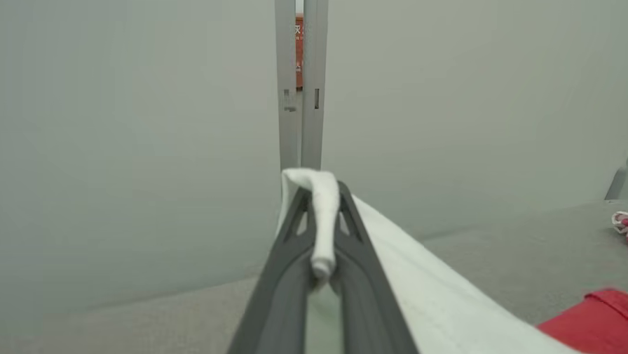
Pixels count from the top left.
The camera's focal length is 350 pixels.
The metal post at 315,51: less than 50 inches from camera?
Yes.
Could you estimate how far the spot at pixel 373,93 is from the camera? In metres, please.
~0.611 metres.
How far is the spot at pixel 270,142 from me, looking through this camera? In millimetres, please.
~592 millimetres.
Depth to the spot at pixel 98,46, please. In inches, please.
~17.6 inches.
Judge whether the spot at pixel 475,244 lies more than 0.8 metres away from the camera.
No.
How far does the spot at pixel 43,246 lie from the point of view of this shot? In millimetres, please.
~545 millimetres.
